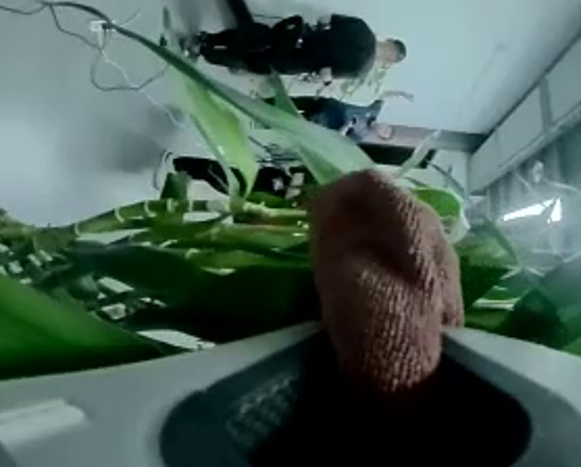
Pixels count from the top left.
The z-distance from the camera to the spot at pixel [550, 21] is 1643 millimetres.
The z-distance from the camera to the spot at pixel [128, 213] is 315 millimetres.
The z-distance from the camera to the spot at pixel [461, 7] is 1892 millimetres.
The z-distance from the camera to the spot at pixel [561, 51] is 1903 millimetres.
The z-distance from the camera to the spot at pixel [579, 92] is 1510 millimetres.
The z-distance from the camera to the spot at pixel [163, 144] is 2353 millimetres.
